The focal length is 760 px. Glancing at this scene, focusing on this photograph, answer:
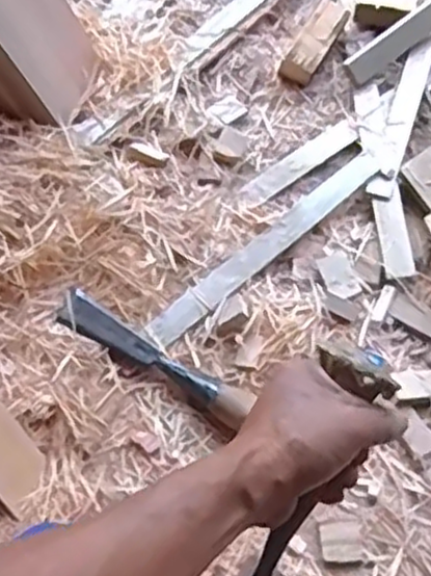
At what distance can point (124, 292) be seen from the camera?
2.624 ft

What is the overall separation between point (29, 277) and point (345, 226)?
0.347m

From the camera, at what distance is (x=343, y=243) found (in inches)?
32.91

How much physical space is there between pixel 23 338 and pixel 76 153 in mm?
221

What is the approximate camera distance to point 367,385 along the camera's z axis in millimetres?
478

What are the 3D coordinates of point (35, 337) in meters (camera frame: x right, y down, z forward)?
(-0.178, 0.048, 0.768)

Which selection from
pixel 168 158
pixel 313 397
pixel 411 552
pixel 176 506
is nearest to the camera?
pixel 176 506

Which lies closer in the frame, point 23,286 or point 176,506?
point 176,506

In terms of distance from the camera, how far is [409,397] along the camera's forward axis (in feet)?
2.468

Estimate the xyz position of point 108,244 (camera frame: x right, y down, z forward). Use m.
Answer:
(-0.113, -0.046, 0.809)

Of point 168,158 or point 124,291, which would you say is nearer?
point 124,291

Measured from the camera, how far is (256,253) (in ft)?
2.698

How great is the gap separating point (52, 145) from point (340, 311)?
0.368 metres

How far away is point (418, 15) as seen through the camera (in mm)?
943

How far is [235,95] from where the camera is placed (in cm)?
93.4

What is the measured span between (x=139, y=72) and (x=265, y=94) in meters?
0.159

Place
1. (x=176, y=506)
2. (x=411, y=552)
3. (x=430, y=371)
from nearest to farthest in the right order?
1. (x=176, y=506)
2. (x=411, y=552)
3. (x=430, y=371)

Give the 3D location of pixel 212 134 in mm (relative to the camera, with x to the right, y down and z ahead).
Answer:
(-4, -183, 893)

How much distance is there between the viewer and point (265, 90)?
946 millimetres

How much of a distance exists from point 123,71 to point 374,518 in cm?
58.5

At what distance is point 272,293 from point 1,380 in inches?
11.22

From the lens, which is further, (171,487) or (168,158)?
(168,158)

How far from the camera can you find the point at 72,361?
29.87 inches
